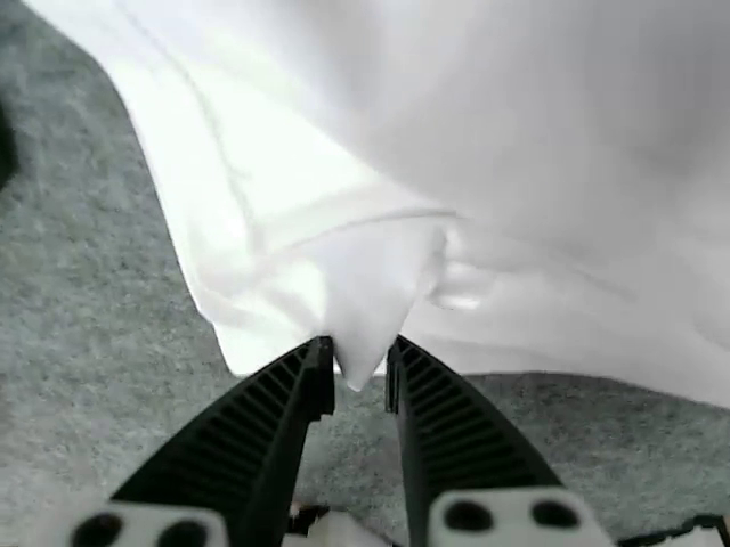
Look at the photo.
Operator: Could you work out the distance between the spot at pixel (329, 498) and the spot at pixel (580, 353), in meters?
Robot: 0.143 m
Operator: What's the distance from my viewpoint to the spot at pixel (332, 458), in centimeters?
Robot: 22.8 cm
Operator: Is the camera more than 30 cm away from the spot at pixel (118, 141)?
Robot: no
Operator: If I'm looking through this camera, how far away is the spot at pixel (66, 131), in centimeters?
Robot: 12.7 cm
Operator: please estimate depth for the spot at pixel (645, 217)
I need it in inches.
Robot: 5.3 in
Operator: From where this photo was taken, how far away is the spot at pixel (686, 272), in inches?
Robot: 5.8 in
